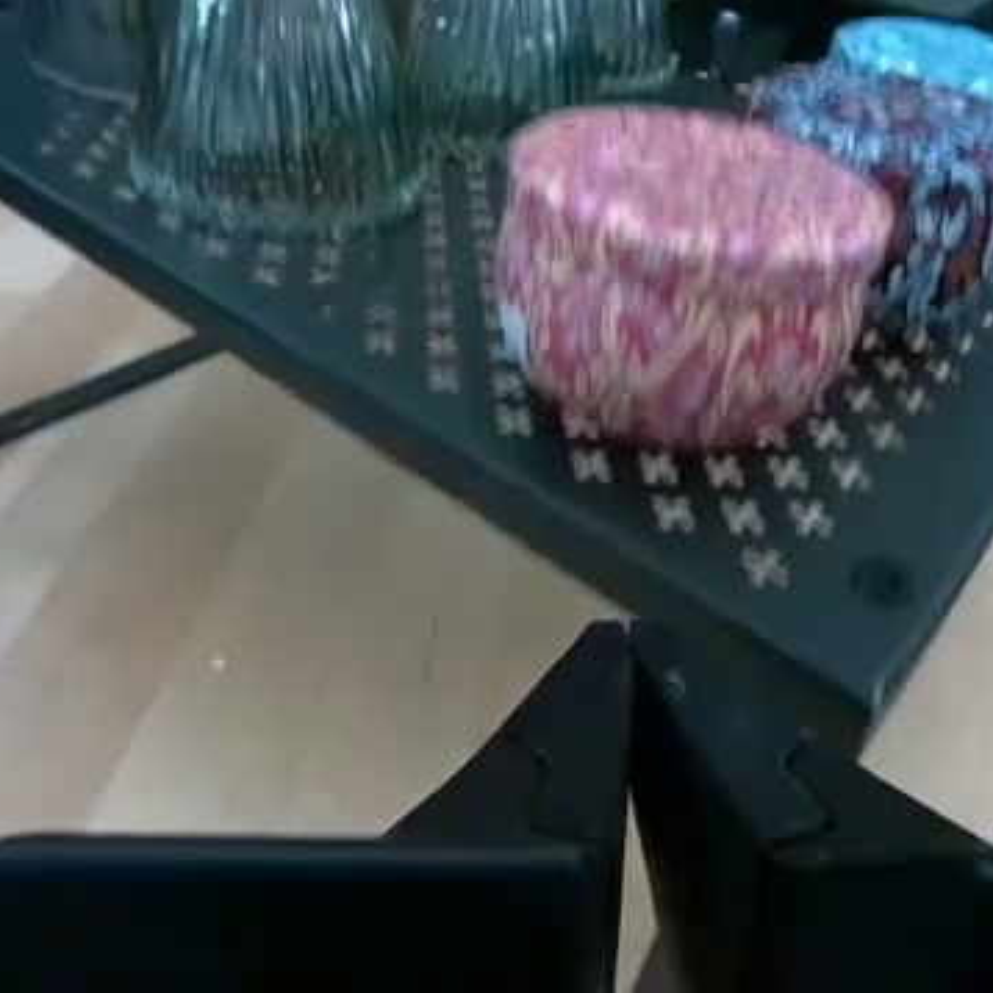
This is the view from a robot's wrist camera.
the pink patterned round holder at <692, 234> width estimate: 5.6 cm
measured depth of the pink patterned round holder at <692, 234>: 12.2 cm
